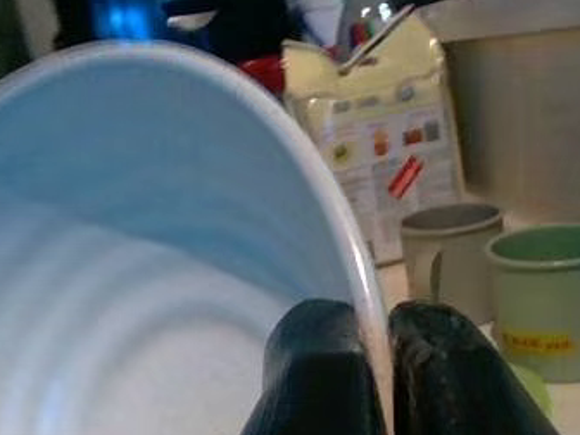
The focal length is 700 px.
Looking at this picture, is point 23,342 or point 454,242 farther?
point 454,242

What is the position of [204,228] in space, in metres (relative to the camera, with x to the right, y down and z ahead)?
(-0.018, 0.003, 0.148)

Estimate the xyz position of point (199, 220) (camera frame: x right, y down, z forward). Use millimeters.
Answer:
(-19, 1, 148)

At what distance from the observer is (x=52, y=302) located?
17.1cm

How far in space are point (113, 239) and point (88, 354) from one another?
0.096 ft

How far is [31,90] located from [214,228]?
0.045 m

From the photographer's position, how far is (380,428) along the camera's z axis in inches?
2.70

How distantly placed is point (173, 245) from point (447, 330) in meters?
0.088

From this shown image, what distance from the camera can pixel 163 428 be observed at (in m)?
0.153

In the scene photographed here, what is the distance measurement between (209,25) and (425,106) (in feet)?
1.214

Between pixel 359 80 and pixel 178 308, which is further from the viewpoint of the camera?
pixel 359 80

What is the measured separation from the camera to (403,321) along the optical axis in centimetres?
8.4

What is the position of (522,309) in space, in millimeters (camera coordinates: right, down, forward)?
(147, 59, 436)

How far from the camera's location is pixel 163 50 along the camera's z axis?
12.5cm

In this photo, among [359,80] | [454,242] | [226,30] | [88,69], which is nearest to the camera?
[88,69]

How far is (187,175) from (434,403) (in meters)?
0.088

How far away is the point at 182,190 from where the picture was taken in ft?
0.484

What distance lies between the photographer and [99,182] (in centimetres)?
15.8

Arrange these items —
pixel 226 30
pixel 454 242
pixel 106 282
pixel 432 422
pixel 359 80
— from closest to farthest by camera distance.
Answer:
pixel 432 422, pixel 106 282, pixel 454 242, pixel 359 80, pixel 226 30

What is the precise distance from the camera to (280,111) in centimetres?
10.8

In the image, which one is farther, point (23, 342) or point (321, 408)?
point (23, 342)

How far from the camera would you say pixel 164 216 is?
154 mm

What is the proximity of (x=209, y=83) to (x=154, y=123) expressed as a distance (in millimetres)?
25
